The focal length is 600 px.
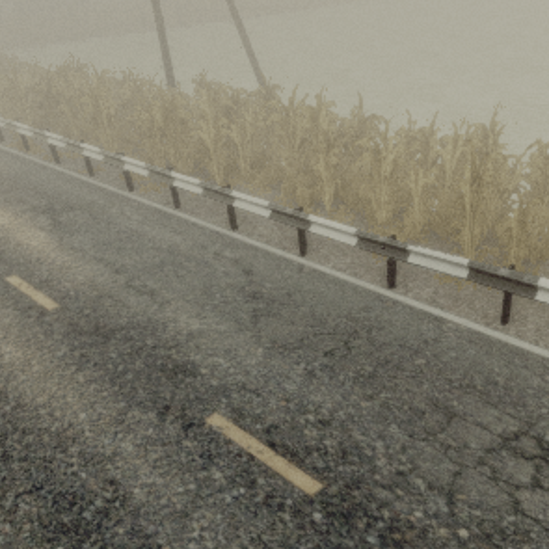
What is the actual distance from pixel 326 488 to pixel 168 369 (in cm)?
303

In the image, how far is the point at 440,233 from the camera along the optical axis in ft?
36.1

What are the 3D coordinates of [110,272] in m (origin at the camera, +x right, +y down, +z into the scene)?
(-2.76, 0.07, 10.66)

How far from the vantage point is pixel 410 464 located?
569 cm

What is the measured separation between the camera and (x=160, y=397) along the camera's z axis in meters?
7.25

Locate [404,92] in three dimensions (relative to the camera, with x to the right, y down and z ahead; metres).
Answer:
(5.12, -6.73, 24.46)

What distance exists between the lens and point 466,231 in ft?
32.0

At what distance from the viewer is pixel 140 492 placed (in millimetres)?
5866

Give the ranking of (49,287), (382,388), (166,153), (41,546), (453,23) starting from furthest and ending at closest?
(453,23), (166,153), (49,287), (382,388), (41,546)

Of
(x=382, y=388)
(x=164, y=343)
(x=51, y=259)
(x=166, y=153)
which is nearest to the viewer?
(x=382, y=388)

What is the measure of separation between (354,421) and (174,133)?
424 inches

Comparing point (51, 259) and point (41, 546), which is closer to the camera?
point (41, 546)

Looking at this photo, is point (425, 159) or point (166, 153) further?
point (166, 153)

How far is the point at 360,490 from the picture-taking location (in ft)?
17.9

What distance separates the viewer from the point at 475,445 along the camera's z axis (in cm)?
582

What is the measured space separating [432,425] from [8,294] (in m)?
7.44

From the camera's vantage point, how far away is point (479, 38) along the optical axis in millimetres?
32859

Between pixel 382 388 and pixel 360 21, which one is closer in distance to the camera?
pixel 382 388

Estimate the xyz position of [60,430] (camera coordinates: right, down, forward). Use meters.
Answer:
(-2.48, 1.86, 6.94)
